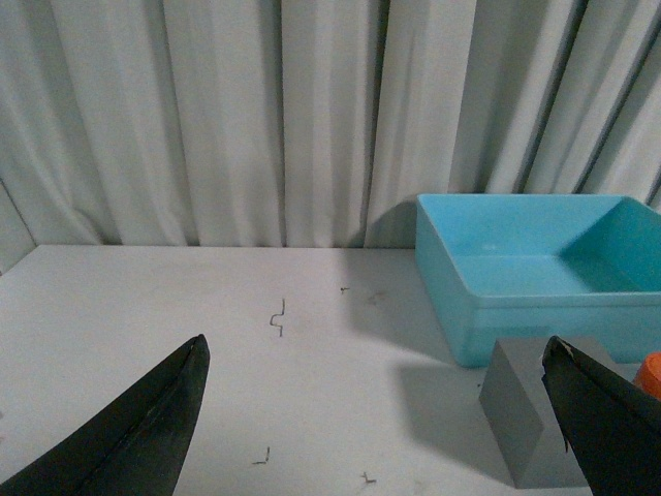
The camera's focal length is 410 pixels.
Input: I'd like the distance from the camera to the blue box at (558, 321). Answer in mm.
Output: approx. 395 millimetres
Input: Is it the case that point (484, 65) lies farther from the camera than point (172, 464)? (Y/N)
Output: Y
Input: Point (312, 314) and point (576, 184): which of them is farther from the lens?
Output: point (576, 184)
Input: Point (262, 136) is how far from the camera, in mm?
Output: approx. 539 millimetres
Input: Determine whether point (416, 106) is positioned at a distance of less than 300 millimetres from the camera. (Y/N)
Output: N
